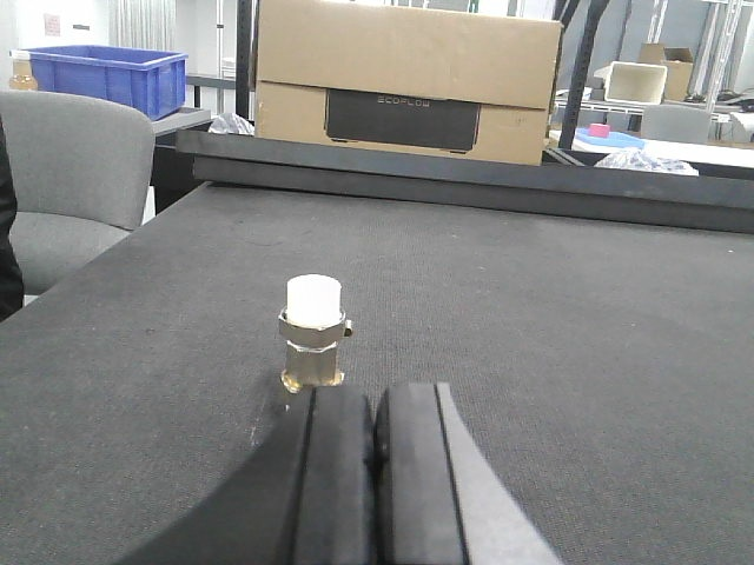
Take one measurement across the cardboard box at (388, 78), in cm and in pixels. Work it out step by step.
True size: about 43.9 cm
Edge pixels: (257, 66), (552, 93)
Size in pixels = sqrt((552 - 257)^2 + (93 - 66)^2) = 296 px
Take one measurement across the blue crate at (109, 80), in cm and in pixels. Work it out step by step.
True size: about 38.6 cm
Edge pixels: (32, 73), (185, 88)
Size in pixels = sqrt((185 - 32)^2 + (88 - 73)^2) = 154 px
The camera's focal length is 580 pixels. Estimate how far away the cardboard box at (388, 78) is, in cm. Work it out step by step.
Depth = focal length * true size / size in pixels = 580 * 43.9 / 296 = 86.0 cm
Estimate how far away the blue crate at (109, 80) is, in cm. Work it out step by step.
Depth = focal length * true size / size in pixels = 580 * 38.6 / 154 = 145.4 cm
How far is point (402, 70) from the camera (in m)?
0.849
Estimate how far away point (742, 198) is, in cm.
88.4
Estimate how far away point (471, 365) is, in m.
0.455
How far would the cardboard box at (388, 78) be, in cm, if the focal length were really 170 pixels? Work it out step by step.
Depth = focal length * true size / size in pixels = 170 * 43.9 / 296 = 25.2 cm
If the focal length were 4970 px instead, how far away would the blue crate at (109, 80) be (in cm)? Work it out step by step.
Depth = focal length * true size / size in pixels = 4970 * 38.6 / 154 = 1245.7 cm
